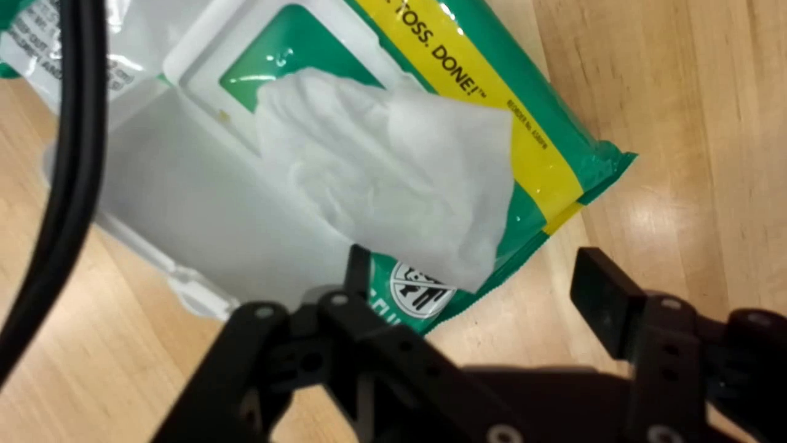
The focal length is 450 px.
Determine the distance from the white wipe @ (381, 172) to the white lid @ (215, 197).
approx. 5.8 centimeters
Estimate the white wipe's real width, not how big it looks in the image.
approx. 8.5 centimeters
